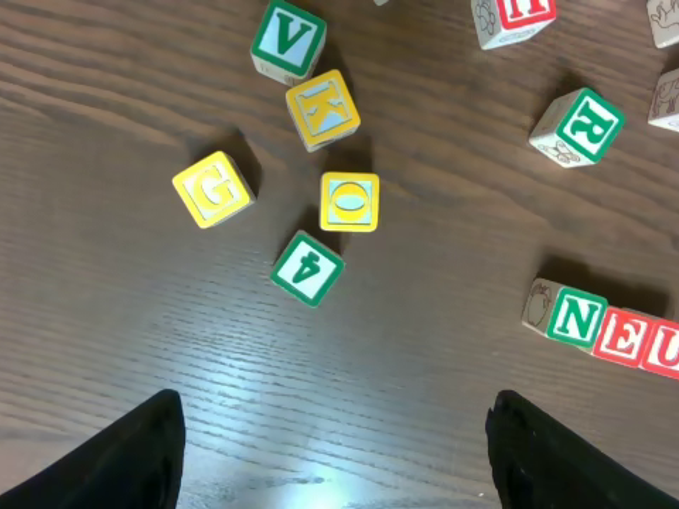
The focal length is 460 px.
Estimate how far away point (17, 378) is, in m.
0.267
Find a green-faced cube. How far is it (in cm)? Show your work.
Position in the image: (290, 40)
Opposite edges: (259, 32), (319, 57)
Span in pixels = sqrt((319 - 259)^2 + (57 - 32)^2) = 65 px
Physical span ≈ 3.2 cm
Depth = focal length * physical span / span in pixels = 460 * 3.2 / 65 = 22.6 cm
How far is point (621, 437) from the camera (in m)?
0.295
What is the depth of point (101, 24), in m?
0.248
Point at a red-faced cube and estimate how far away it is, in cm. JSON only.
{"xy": [674, 347], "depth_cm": 25.8}
